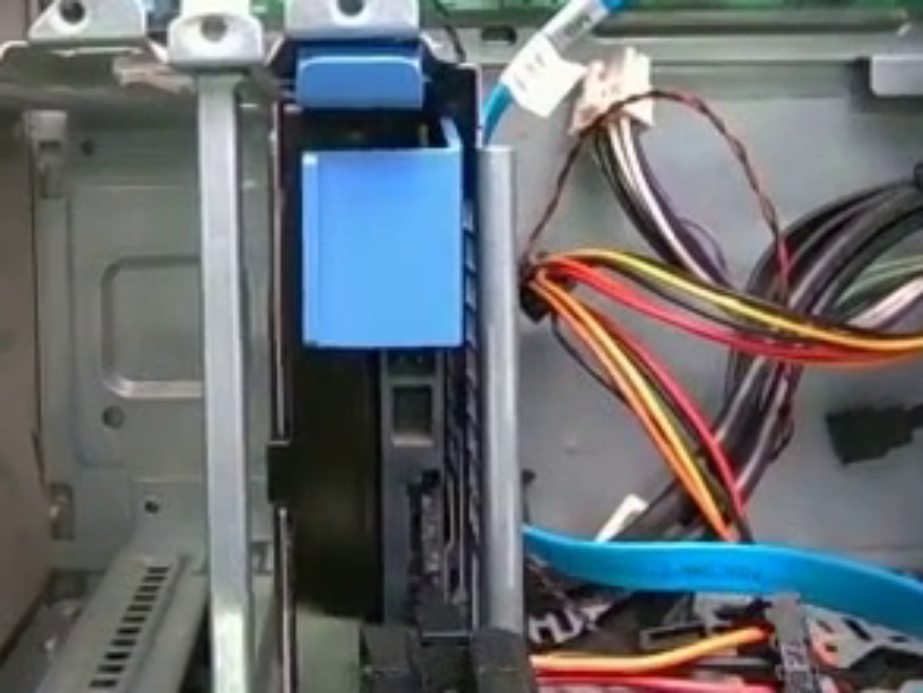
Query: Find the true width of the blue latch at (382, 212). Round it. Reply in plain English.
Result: 2 cm
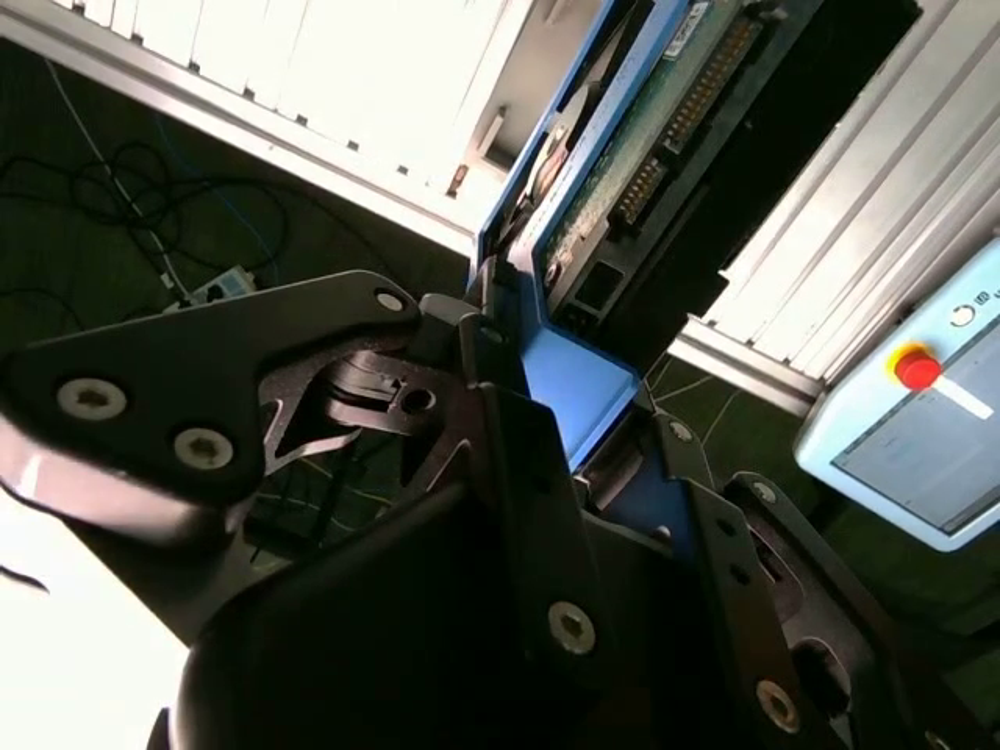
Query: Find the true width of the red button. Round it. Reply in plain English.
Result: 3 cm
